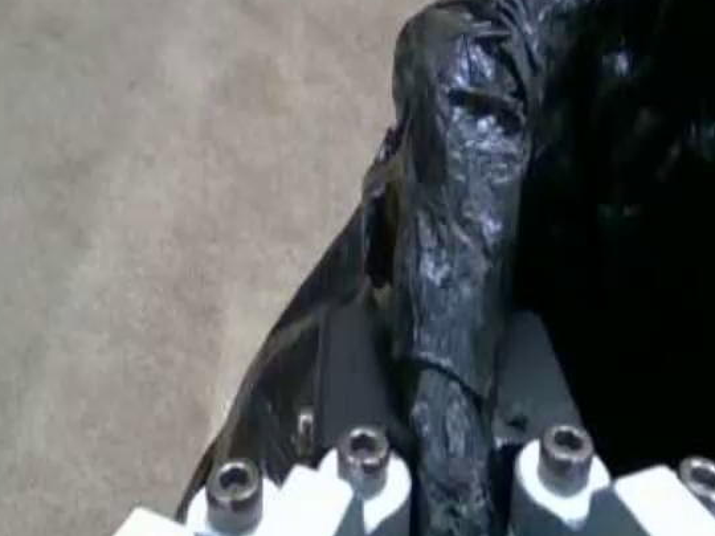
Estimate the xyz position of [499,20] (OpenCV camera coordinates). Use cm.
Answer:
(2.8, -3.6, 12.8)

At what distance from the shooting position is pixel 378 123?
0.859 m

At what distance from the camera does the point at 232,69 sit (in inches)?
32.00

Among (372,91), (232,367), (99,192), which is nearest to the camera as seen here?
(232,367)

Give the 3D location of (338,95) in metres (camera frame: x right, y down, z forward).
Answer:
(-0.024, -0.170, 0.864)

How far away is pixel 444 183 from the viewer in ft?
0.362

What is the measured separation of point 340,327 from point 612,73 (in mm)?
91

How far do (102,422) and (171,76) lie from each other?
0.369 meters

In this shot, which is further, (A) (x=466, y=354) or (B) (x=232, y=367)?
(B) (x=232, y=367)

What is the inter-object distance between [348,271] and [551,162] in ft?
0.208

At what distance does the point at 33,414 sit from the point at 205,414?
0.128 metres

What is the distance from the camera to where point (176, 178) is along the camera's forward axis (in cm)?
67.2

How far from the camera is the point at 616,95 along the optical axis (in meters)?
0.165

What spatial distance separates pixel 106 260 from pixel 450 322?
53.8 cm

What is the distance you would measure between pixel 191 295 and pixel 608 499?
1.800ft

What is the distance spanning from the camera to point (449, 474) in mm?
92

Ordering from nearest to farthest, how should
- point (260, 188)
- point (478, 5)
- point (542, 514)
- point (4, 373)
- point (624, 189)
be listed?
point (542, 514) → point (478, 5) → point (624, 189) → point (4, 373) → point (260, 188)

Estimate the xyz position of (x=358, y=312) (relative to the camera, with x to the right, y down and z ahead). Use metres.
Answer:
(0.000, 0.006, 0.120)

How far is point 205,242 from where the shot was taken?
63.7cm

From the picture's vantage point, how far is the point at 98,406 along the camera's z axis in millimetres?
504

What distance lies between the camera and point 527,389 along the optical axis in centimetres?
10.3

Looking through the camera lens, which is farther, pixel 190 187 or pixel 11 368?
pixel 190 187

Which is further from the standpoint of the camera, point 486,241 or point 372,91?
point 372,91
